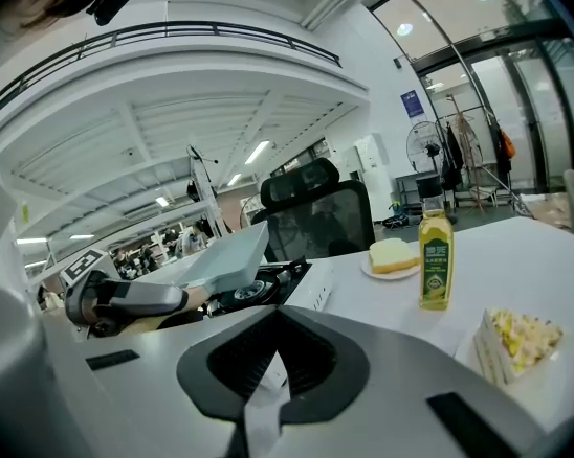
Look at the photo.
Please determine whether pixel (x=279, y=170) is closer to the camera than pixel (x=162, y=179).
No

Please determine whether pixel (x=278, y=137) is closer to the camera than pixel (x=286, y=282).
No

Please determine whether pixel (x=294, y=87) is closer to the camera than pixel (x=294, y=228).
No

